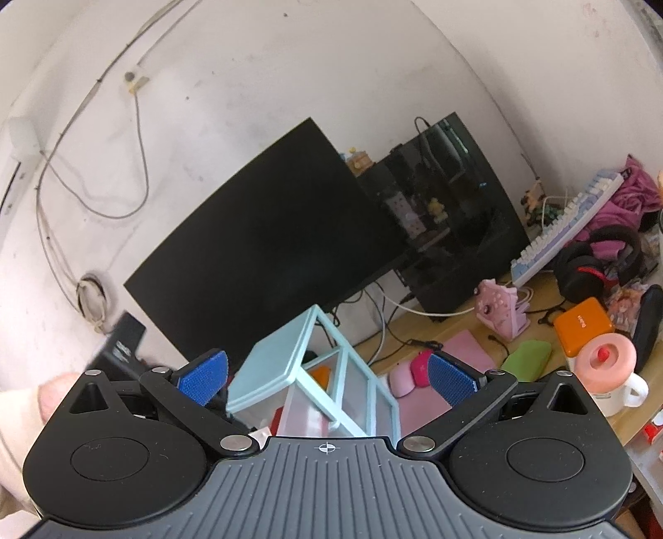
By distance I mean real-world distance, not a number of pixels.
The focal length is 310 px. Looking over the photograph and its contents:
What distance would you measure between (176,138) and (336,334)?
80.8 cm

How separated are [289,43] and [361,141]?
40.8 cm

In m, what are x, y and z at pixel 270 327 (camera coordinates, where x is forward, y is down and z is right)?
(0.678, 0.109, -0.128)

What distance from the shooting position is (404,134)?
32.91 inches

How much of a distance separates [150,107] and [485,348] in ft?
3.98

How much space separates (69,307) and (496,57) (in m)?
1.86

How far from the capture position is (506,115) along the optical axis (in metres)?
0.78

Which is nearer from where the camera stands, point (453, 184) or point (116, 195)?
point (453, 184)

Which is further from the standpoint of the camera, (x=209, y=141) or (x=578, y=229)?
(x=209, y=141)

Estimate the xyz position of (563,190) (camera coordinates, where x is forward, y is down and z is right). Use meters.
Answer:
(0.735, -0.274, 0.732)

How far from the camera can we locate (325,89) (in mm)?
808

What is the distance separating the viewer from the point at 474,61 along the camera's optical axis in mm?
713

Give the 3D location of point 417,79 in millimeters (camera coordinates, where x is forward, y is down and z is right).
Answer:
(785, -609, 274)

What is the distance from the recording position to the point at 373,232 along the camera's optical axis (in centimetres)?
61.5

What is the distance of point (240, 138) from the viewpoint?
0.85 m

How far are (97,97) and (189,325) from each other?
39.04 inches

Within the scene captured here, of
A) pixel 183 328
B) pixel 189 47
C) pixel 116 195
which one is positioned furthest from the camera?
pixel 116 195

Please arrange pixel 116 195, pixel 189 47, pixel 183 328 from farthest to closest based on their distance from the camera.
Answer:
pixel 116 195
pixel 189 47
pixel 183 328

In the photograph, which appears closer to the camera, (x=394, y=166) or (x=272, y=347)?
(x=272, y=347)

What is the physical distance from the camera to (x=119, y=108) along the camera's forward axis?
2.670ft

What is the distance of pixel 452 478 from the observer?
0.151 ft

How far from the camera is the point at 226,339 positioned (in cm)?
69.0

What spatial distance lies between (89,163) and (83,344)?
0.81 m
